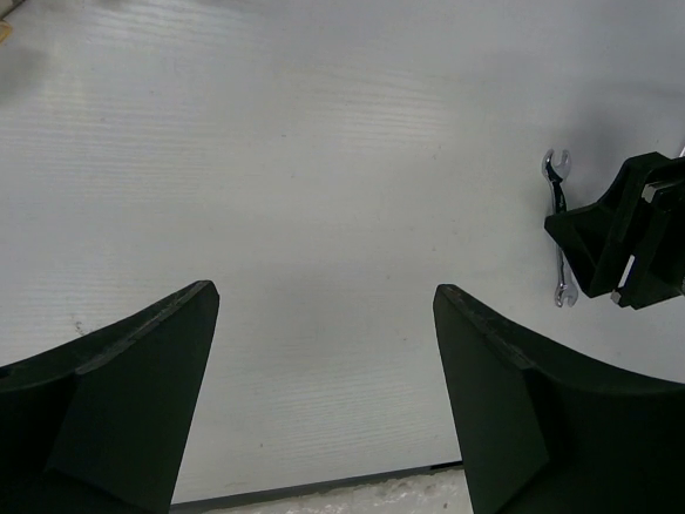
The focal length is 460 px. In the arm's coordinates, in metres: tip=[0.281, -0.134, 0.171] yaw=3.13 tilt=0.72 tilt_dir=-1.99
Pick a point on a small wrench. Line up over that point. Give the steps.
Small wrench: pixel (556, 173)
Where the gripper would land: (254, 213)
Gap right in the image ≈ 0.229 m
Gap up in the image ≈ 0.022 m
Image right, in the arm's axes = (cos(yaw), sin(yaw)) = (cos(3.13), sin(3.13)) = (-1.000, 0.012)
Image up, in the arm's axes = (-sin(yaw), cos(yaw)) = (-0.012, -1.000)
Move = gap right * image right + gap up * image up = 0.229 * (-1.000, 0.012) + 0.022 * (-0.012, -1.000) = (-0.229, -0.019) m
New position = tip + move = (0.281, -0.134) + (-0.229, -0.019) = (0.052, -0.153) m
Length of the move = sqrt((-0.229)^2 + (-0.019)^2) = 0.230 m
Lined up before moving (within 0.02 m)? 0.230 >= 0.02, so no
